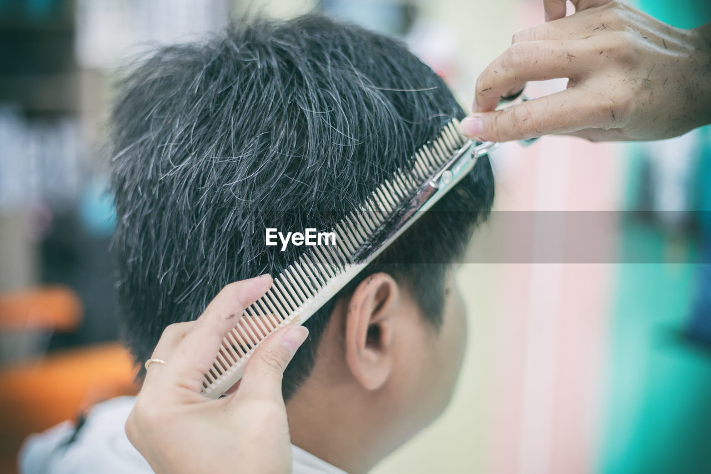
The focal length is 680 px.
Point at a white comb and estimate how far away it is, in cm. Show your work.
Location: (345, 251)
Endpoints: (203, 383), (469, 140)
Apparent size = sqrt((469 - 203)**2 + (383 - 140)**2) = 360 px
Actual size ~ 18.0 cm
Distance = focal length * actual size / apparent size = 680 * 18.0 / 360 = 34.0 cm
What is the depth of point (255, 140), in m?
0.35
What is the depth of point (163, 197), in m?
0.37
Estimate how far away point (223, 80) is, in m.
0.36
